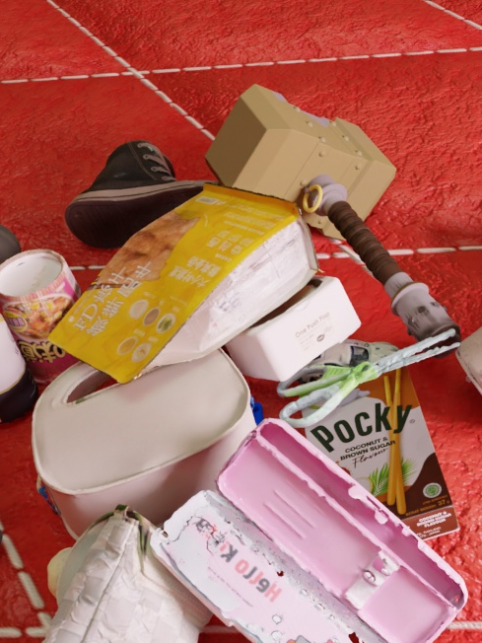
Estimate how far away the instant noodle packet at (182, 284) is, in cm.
83.7
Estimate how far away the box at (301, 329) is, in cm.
85.2
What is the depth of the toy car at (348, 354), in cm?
86.6
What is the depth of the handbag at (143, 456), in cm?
79.3
